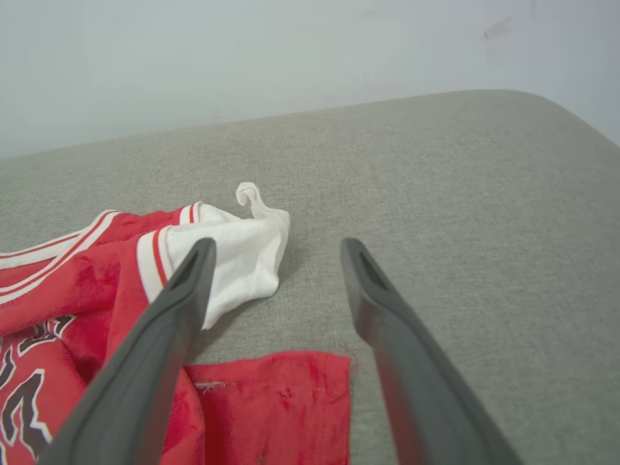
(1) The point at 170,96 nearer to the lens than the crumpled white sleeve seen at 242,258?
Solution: no
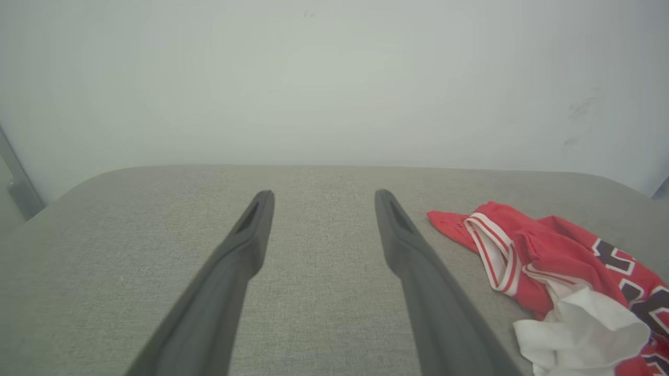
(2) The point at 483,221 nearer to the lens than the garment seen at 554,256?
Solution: no
